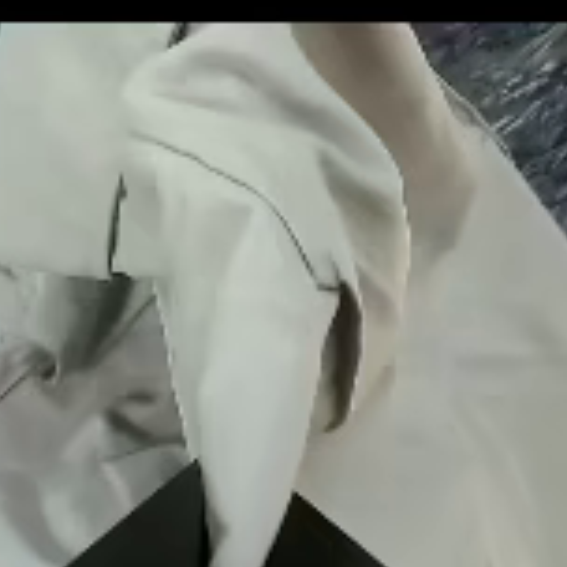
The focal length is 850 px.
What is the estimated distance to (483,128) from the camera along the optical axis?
471mm

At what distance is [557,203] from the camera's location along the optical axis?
0.440m

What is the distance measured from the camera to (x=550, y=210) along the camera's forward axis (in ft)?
1.442

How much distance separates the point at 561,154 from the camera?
0.451m

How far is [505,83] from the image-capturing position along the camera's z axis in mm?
481

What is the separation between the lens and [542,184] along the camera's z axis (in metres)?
0.447
